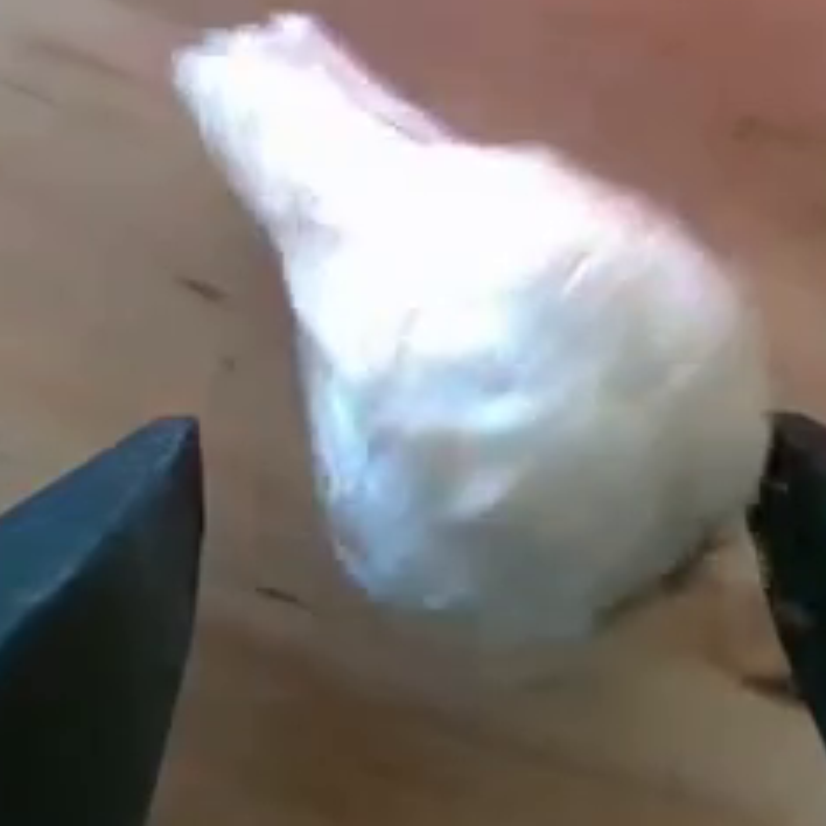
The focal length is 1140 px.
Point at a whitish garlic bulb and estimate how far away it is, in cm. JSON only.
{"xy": [509, 390], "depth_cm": 9.0}
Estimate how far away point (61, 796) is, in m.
0.069
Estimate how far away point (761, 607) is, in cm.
12.7
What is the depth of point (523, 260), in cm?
9.4
